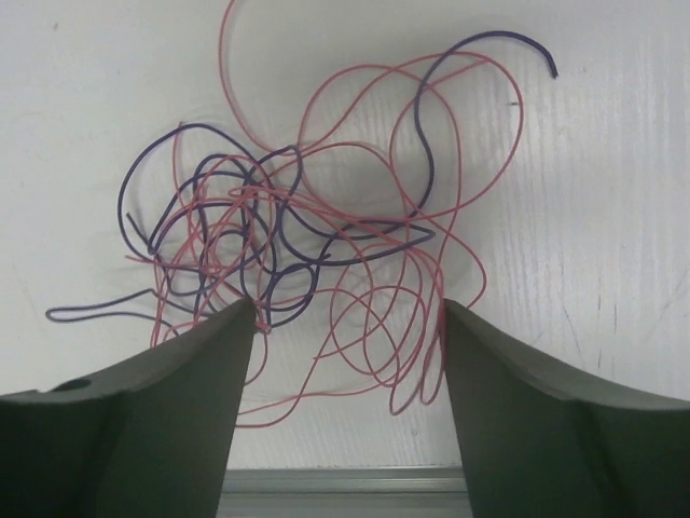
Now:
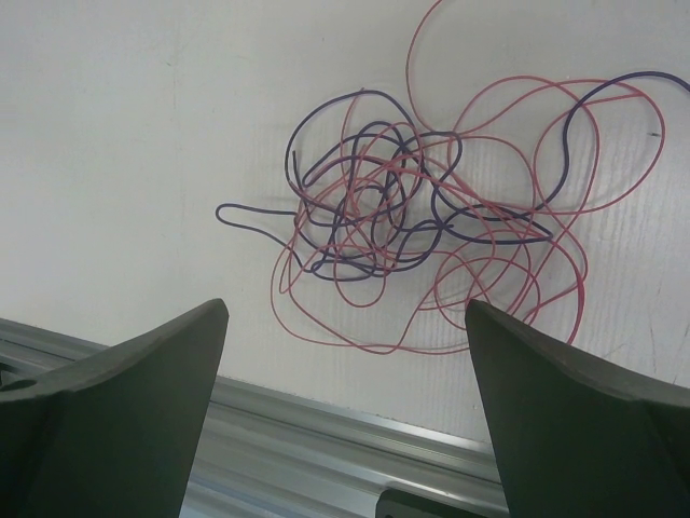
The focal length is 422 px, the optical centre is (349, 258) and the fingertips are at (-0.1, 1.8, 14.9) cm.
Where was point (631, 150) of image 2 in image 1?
[493, 125]
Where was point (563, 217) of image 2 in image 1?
[441, 218]
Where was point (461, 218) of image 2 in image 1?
[337, 243]
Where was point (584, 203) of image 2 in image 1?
[460, 195]
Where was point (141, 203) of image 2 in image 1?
out of view
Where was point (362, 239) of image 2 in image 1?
[234, 295]
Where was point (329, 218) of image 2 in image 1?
[194, 280]
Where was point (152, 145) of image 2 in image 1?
out of view
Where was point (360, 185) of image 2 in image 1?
[215, 232]
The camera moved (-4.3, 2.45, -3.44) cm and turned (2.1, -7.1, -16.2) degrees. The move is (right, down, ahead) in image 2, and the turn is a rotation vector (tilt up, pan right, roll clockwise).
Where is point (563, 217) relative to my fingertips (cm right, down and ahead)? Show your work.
Same point in image 1: (441, 218)
Lens distortion: small
With the camera's turn undone = (441, 218) rotated by (-2.1, 7.1, 16.2) degrees = (502, 268)
Parallax in x = 502 − 563 = -61 px
Pixels from centre = 502 − 349 = 153 px
Depth = (focal length × move right − pixels from centre × move ahead) ÷ parallax = (422 × (-4.3) − 153 × (-3.44)) ÷ (-61) = (-1814.6 − (-526.32)) ÷ (-61) = -1288.28 ÷ (-61) = 21.1 cm
Right of the camera = (x − centre x) × depth ÷ focal length = (563 − 349) × 21.1 ÷ 422 = 10.7 cm
Down from the camera = (y − centre y) × depth ÷ focal length = (217 − 258) × 21.1 ÷ 422 = -2.1 cm
Offset = (right, down, depth) − fingertips = (10.7, -2.1, 21.1) − (-0.1, 1.8, 14.9) = (10.8, -3.9, 6.2) cm
Is that point where the fingertips would close? no
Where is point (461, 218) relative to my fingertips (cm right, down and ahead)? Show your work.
Same point in image 1: (337, 243)
Lens distortion: small
With the camera's turn undone = (337, 243) rotated by (-2.1, 7.1, 16.2) degrees = (391, 263)
Parallax in x = 391 − 461 = -70 px
Pixels from centre = 391 − 349 = 42 px
Depth = (focal length × move right − pixels from centre × move ahead) ÷ parallax = (422 × (-4.3) − 42 × (-3.44)) ÷ (-70) = (-1814.6 − (-144.48)) ÷ (-70) = -1670.12 ÷ (-70) = 23.9 cm
Right of the camera = (x − centre x) × depth ÷ focal length = (461 − 349) × 23.9 ÷ 422 = 6.3 cm
Down from the camera = (y − centre y) × depth ÷ focal length = (218 − 258) × 23.9 ÷ 422 = -2.3 cm
Offset = (right, down, depth) − fingertips = (6.3, -2.3, 23.9) − (-0.1, 1.8, 14.9) = (6.4, -4.1, 9.0) cm
Is that point where the fingertips would close? no
